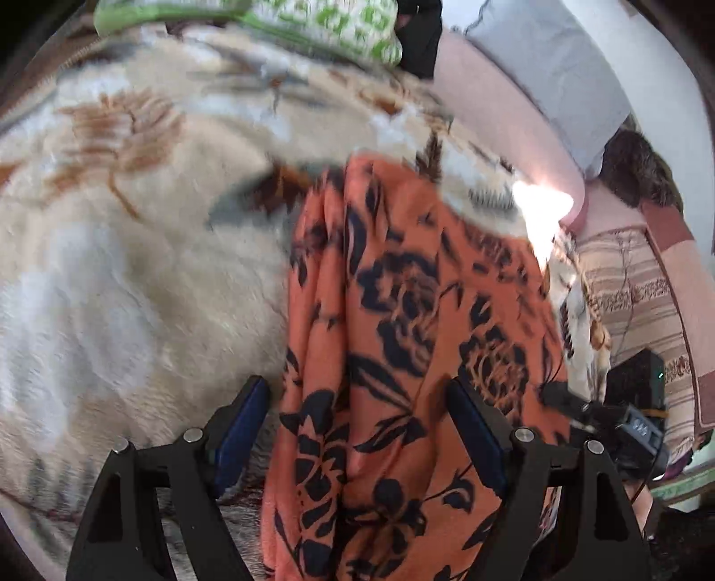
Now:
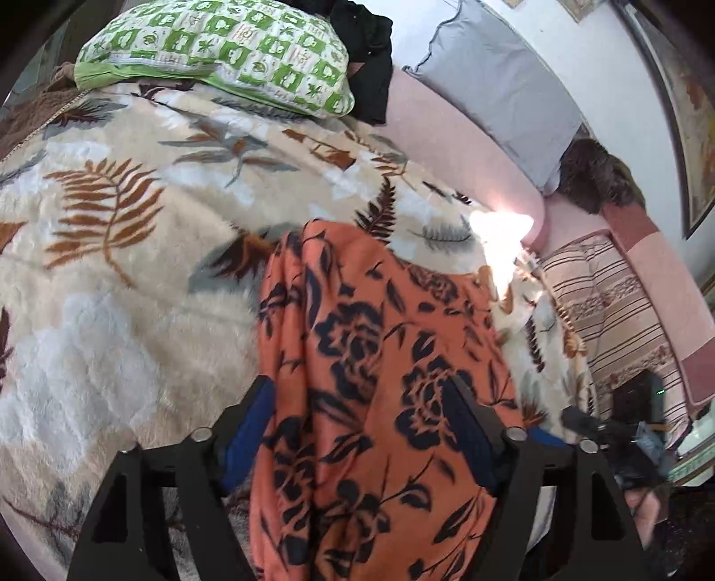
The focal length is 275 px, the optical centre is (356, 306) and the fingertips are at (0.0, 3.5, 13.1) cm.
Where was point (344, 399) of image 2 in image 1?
[391, 369]
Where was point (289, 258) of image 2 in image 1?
[330, 194]
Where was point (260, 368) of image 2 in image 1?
[288, 324]
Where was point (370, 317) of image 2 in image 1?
[423, 269]
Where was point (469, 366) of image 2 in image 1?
[524, 341]
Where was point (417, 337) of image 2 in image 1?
[474, 299]
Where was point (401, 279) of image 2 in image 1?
[455, 232]
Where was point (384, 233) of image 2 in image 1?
[433, 182]
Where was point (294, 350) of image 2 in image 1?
[332, 302]
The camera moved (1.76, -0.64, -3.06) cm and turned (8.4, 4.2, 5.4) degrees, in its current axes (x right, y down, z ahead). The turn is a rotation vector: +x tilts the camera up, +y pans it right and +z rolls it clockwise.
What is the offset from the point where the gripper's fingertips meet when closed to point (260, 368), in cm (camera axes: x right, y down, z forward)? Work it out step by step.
In image 1: (288, 324)
Lens distortion: too large to triangulate
Depth ≈ 14.6 cm
Right of the camera ≈ -5.4 cm
Down from the camera ≈ 3.5 cm
From the fingertips = (right, down, depth) − fingertips = (-5.4, 3.5, 14.6) − (0.0, 3.5, 13.1) = (-5.4, 0.0, 1.5) cm
Between the fingers? no
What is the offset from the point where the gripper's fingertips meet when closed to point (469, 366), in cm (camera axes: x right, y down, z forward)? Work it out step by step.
In image 1: (524, 341)
Lens distortion: too large to triangulate
Depth ≈ 19.4 cm
Right of the camera ≈ 8.7 cm
Down from the camera ≈ 4.6 cm
From the fingertips = (right, down, depth) − fingertips = (8.7, 4.6, 19.4) − (0.0, 3.5, 13.1) = (8.7, 1.1, 6.3) cm
Between the fingers? no
